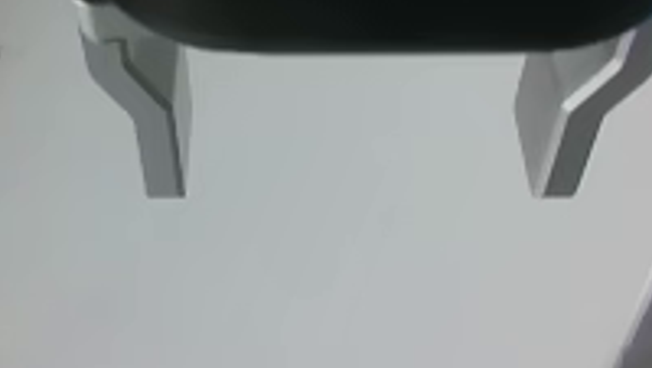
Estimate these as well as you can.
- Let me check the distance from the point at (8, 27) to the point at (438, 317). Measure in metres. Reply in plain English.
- The Euclidean distance from the point at (8, 27) to the point at (438, 317) measures 0.660 metres.
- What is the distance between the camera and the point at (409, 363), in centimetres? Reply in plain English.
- The point at (409, 363) appears at a camera distance of 91.1 centimetres.
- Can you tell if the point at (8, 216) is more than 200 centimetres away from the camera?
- No
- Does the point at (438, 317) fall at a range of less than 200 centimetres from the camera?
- Yes
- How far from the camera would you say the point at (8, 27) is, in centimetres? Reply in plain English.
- In this image, the depth of the point at (8, 27) is roughly 121.2 centimetres.
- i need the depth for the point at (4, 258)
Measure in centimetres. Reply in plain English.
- Seen from the camera, the point at (4, 258) lies at a depth of 108.6 centimetres.
